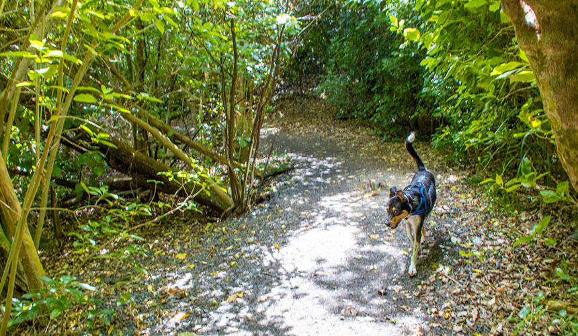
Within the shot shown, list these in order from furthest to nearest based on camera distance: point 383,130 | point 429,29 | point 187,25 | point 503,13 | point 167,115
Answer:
1. point 383,130
2. point 167,115
3. point 187,25
4. point 429,29
5. point 503,13

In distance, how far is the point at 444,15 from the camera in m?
2.44

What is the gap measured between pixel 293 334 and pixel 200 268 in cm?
169

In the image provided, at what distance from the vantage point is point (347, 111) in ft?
43.6

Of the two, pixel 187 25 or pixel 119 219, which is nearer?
pixel 187 25

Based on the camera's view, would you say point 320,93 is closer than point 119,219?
No

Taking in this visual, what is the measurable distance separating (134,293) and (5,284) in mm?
1121

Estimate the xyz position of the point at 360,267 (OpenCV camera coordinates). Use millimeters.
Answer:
(811, 1123, 3824)

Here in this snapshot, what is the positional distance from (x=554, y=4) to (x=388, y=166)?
7180 mm

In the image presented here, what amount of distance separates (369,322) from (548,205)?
282 cm

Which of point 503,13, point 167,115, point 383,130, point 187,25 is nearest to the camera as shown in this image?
point 503,13

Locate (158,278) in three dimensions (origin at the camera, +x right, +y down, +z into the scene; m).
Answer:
(-1.50, 1.28, 3.90)

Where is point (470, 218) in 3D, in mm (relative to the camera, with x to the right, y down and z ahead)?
(2444, 682, 4539)

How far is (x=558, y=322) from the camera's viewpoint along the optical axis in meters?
2.44

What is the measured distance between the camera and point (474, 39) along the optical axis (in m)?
3.14

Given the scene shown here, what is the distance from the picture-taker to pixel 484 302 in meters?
2.94

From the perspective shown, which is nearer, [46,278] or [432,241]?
[46,278]

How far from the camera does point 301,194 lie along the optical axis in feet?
21.6

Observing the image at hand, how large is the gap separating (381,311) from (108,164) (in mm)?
4839

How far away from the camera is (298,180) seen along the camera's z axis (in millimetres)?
7453

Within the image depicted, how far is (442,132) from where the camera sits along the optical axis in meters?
7.62

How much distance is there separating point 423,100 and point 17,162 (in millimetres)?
9094

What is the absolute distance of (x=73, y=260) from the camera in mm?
4773
